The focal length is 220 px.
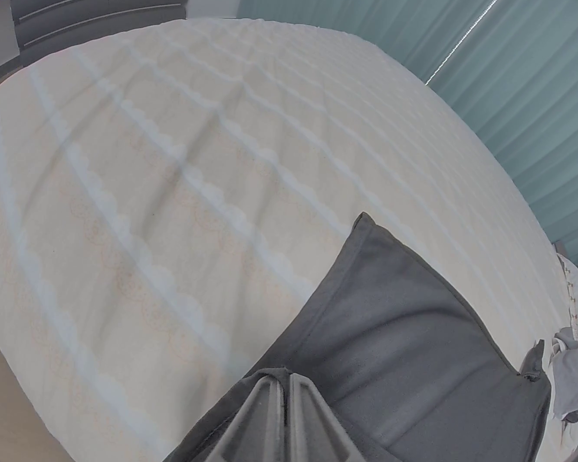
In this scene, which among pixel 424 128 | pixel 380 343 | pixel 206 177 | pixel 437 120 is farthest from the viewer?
pixel 437 120

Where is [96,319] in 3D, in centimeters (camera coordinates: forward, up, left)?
(11.4, -5.5, 13.0)

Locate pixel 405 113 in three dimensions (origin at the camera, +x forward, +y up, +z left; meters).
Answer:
(0.479, 0.285, -0.273)

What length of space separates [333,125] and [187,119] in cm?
19.8

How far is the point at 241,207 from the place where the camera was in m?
0.19

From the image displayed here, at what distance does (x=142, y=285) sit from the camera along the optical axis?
0.14 meters

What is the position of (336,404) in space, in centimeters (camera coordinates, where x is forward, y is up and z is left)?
(13.5, -12.7, -3.6)

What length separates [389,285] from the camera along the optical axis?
0.20 meters

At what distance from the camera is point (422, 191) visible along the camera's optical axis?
321mm

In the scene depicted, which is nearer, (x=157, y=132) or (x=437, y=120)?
(x=157, y=132)

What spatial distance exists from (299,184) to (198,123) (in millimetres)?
129

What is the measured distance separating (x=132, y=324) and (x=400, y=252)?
0.25 meters

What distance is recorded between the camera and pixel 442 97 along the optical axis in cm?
112.3

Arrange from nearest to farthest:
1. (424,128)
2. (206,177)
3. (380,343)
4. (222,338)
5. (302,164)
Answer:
(222,338) → (380,343) → (206,177) → (302,164) → (424,128)

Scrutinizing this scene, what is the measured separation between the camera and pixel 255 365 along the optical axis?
0.14 m

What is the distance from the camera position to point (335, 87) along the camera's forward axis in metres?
0.40

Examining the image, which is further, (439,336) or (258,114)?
(258,114)

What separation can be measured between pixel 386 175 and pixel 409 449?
0.32 meters

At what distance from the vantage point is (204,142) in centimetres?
21.7

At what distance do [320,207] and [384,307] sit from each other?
114 millimetres

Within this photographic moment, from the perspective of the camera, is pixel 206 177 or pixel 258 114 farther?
pixel 258 114

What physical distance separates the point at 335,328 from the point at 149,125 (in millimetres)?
265

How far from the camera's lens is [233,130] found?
0.788ft
